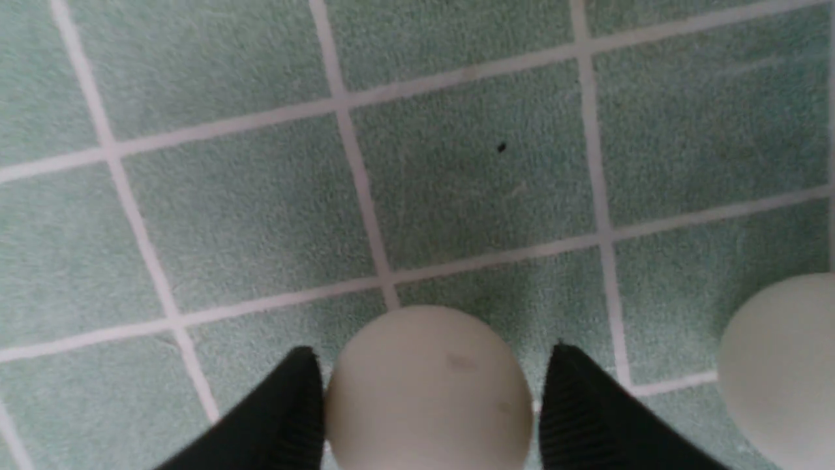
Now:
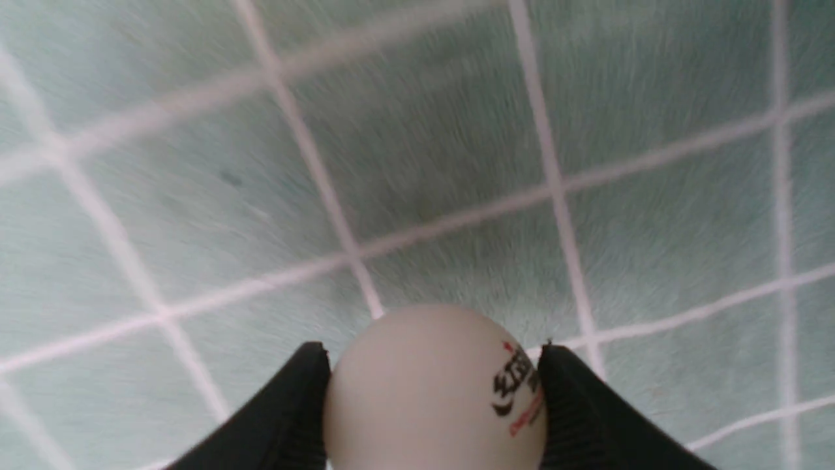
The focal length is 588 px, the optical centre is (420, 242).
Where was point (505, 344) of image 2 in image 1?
moved
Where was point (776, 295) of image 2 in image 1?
out of view
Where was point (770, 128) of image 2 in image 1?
out of view
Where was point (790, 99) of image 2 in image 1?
out of view
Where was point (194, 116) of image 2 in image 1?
[495, 78]
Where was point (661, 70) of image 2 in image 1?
out of view
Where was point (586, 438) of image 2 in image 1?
on the gripper
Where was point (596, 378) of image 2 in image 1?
on the gripper
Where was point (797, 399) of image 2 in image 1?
out of view
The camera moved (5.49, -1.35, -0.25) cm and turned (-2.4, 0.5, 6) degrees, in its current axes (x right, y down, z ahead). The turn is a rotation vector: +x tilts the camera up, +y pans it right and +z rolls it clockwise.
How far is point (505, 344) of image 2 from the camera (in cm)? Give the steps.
Match in image 1: it moved, so can't triangulate
Estimated depth ~ 9.5 cm
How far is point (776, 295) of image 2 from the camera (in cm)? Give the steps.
Match in image 1: out of view, so can't triangulate
Estimated depth ~ 14.1 cm
